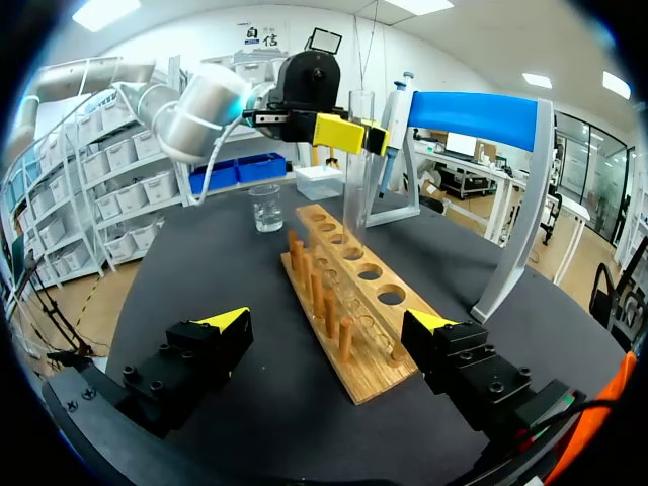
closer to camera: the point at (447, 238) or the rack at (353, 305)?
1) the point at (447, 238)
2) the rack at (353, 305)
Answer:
2
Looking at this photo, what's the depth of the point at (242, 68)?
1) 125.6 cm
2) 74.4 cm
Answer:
1
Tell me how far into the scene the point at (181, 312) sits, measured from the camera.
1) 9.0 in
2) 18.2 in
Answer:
1
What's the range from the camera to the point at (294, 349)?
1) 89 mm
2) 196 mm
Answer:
2
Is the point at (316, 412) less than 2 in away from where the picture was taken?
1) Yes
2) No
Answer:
2
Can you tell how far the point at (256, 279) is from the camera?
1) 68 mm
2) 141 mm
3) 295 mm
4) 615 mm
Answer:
3
